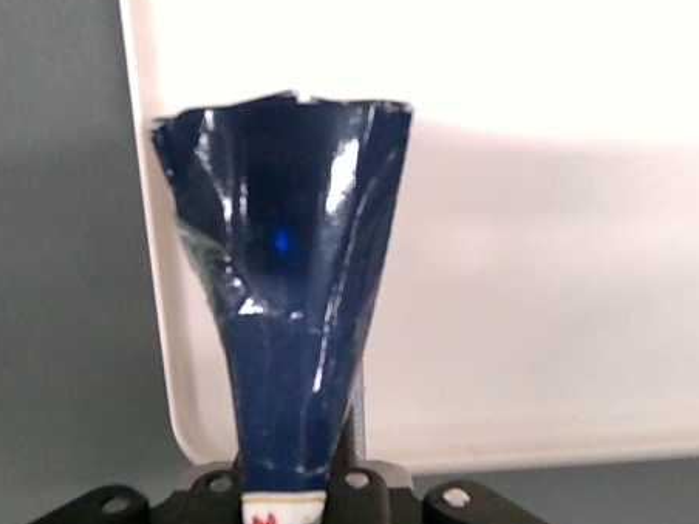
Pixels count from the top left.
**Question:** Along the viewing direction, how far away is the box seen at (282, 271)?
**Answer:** The z-distance from the camera to the box seen at (282, 271) is 107 mm.

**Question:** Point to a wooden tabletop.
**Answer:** I don't see any wooden tabletop in this image.

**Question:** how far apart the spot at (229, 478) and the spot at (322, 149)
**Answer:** The estimated distance from the spot at (322, 149) to the spot at (229, 478) is 67 mm.

